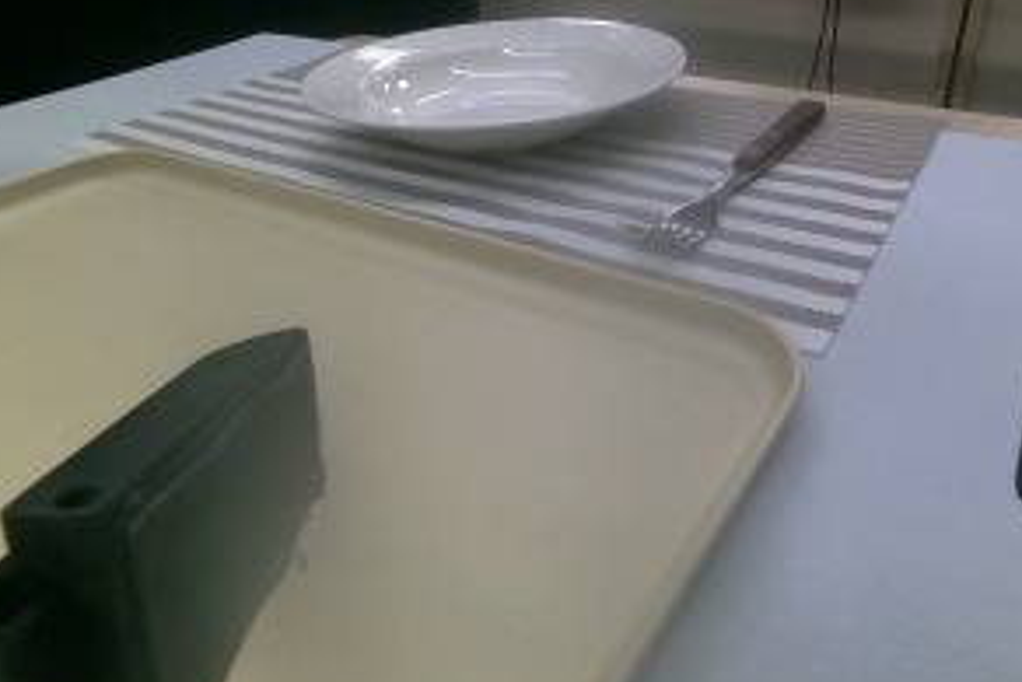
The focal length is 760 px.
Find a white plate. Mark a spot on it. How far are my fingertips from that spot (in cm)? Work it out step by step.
Where the fingertips would meet: at (661, 351), depth ≈ 11.2 cm
White plate: at (474, 89), depth ≈ 47.5 cm
Forward = object depth − fingertip depth = 47.5 − 11.2 = 36.3 cm
Right of the fingertips ≈ -8.8 cm
Down from the fingertips ≈ -14.3 cm
Straight-line distance = √(forward² + right² + down²) = √(36.3² + (-8.8)² + (-14.3)²) = 40.0 cm
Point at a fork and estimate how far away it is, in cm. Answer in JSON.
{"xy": [687, 229], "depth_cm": 32.0}
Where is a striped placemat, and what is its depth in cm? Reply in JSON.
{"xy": [547, 197], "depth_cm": 35.1}
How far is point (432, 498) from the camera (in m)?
0.19
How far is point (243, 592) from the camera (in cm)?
7.1
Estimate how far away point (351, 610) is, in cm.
16.6
